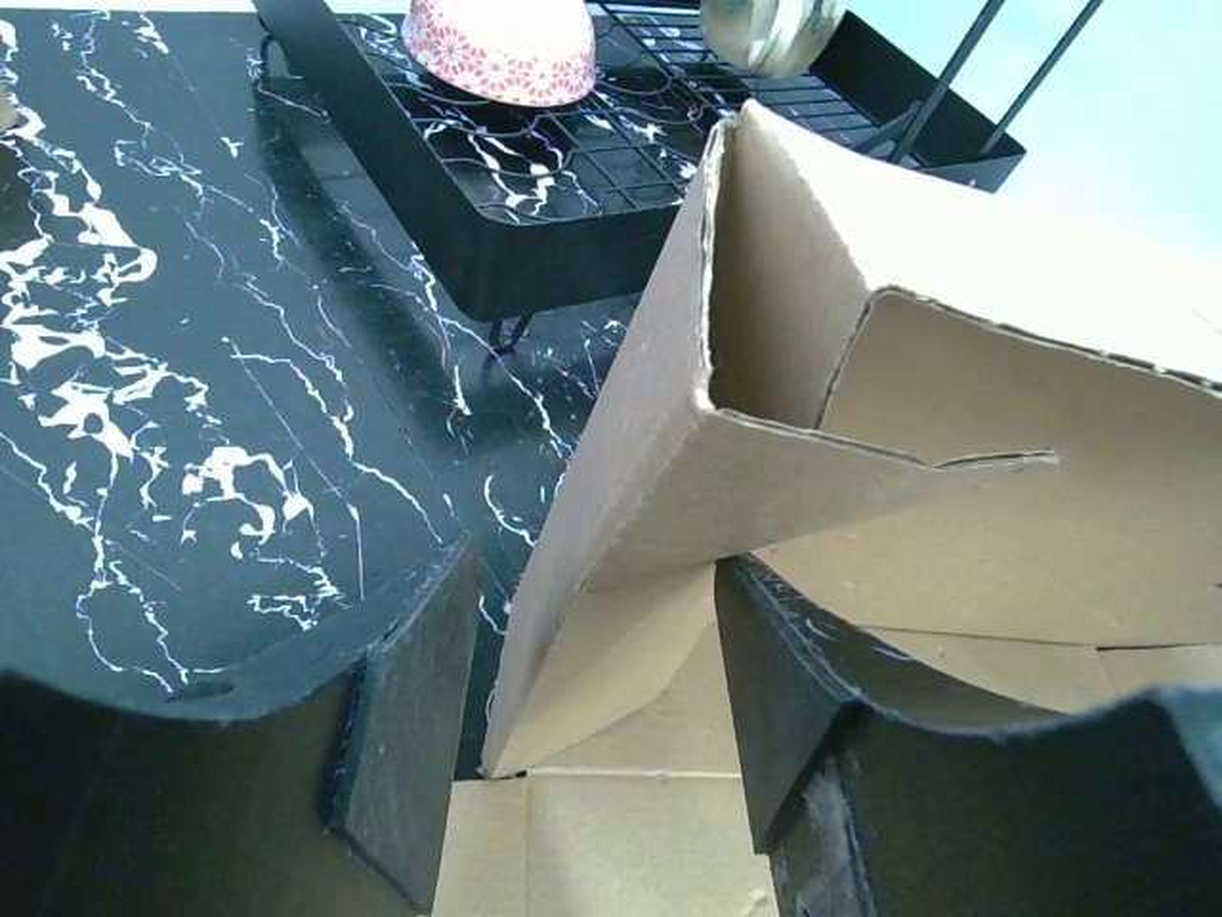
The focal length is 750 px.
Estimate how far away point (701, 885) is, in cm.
21.9
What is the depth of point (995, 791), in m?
0.048
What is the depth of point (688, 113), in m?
0.530
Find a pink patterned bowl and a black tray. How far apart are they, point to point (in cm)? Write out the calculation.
Pink patterned bowl: pixel (520, 52), depth ≈ 40.2 cm
Black tray: pixel (516, 199), depth ≈ 40.6 cm
Offset in the image plane ≈ 7.9 cm
Depth offset = 40.6 - 40.2 = 0.4 cm
Distance = sqrt(offset in the image plane^2 + depth offset^2) = sqrt(7.9^2 + 0.4^2) = 7.9 cm
